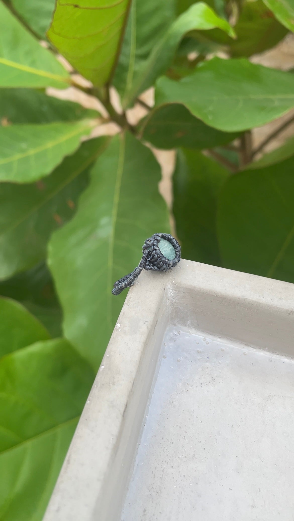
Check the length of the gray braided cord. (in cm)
approx. 3.2 centimetres
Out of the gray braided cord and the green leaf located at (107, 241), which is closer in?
the gray braided cord
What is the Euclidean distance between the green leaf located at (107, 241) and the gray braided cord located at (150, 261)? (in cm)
approx. 11.1 centimetres
